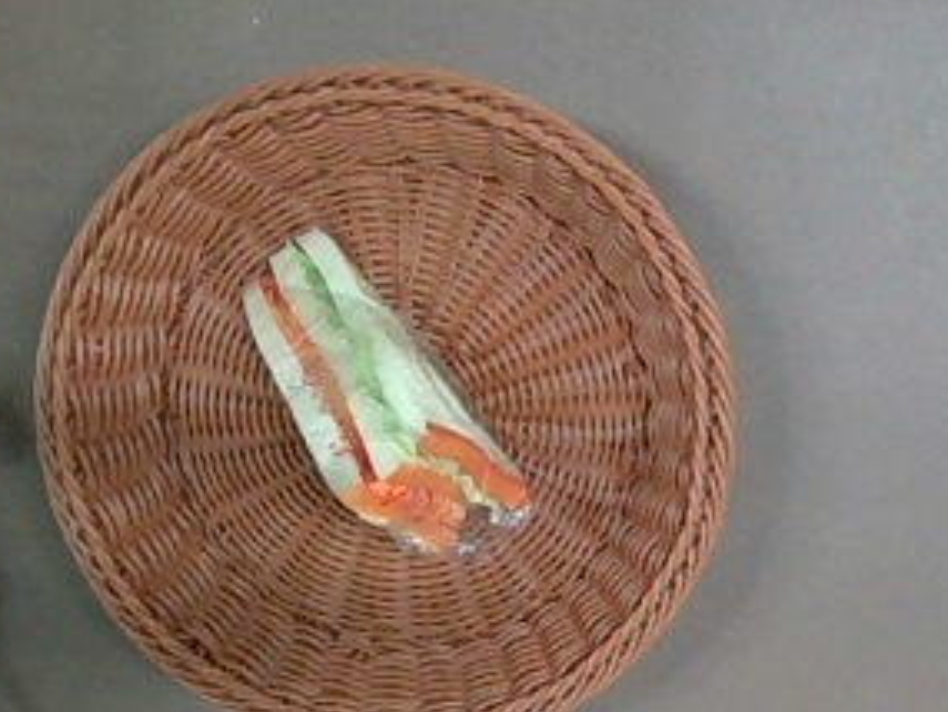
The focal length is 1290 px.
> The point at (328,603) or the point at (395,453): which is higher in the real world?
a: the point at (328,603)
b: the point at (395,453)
b
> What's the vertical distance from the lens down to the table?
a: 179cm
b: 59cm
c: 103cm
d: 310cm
b
